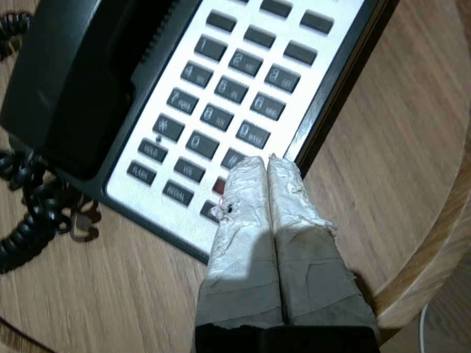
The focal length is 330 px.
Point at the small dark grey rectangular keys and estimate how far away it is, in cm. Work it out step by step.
Pixel: (217, 117)
Endpoints: (203, 110), (229, 123)
Size in the image = √((229 - 203)² + (123 - 110)²) = 29 px
Actual size ≈ 1.5 cm
Distance = focal length × actual size / size in the image = 330 × 1.5 / 29 = 17.1 cm
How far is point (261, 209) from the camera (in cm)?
9.2
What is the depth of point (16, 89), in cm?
15.0
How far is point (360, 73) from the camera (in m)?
0.200
